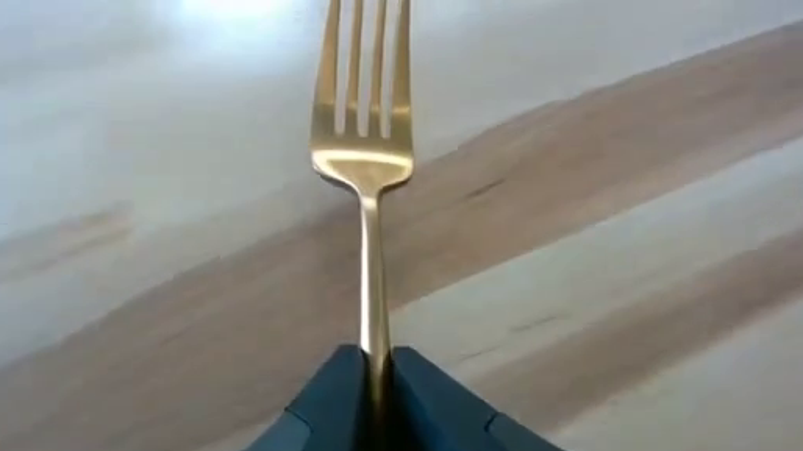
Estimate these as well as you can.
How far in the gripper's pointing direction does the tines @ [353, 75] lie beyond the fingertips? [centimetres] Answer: 5.5 centimeters
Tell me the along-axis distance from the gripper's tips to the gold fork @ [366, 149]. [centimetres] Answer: 3.8 centimeters
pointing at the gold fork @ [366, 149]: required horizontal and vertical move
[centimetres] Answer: left: 0.3 centimeters; up: 4.4 centimeters
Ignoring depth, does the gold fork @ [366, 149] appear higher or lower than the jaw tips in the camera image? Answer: higher
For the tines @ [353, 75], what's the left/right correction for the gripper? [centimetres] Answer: left: 0.6 centimeters
